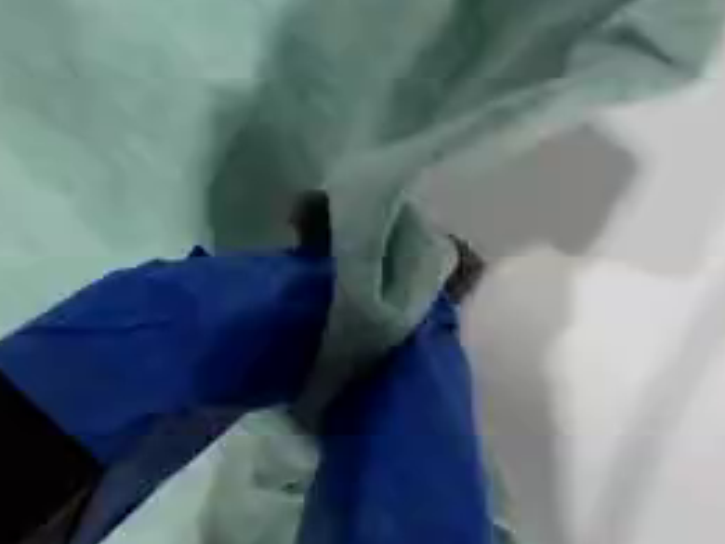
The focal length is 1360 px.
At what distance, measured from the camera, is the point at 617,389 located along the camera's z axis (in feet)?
0.824

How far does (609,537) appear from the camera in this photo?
0.258 m

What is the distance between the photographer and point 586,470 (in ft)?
0.842

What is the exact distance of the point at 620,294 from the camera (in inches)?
9.73

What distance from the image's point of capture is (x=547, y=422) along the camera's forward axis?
0.257 m

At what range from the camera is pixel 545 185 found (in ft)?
0.810

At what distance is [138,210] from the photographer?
0.275 meters

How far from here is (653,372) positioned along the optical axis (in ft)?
0.815

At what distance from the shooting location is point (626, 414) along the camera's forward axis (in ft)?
0.827
